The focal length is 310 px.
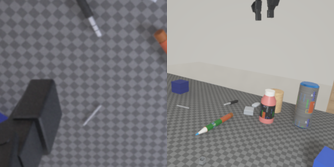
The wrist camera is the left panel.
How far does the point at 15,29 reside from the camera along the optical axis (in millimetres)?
442

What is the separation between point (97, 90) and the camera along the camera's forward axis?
1.551 ft

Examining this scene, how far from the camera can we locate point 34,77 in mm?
476

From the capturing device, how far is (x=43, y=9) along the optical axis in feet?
1.379

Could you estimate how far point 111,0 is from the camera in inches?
15.68

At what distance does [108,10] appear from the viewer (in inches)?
15.99

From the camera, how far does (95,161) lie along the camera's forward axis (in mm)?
548
